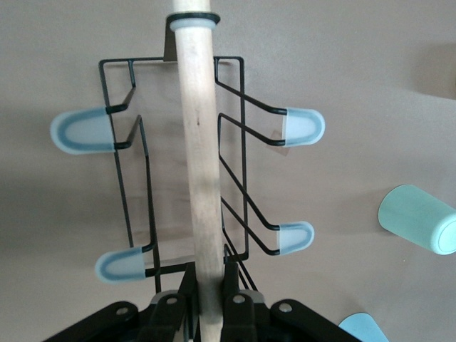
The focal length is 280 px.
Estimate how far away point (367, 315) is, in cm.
46.2
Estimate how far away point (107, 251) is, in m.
0.323
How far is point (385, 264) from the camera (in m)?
0.440
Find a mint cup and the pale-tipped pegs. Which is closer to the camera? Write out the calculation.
Mint cup: pixel (417, 217), depth: about 35.5 cm
Pale-tipped pegs: pixel (299, 127), depth: about 13.9 cm
Comparison: 13.9 < 35.5
Closer to the camera: pale-tipped pegs
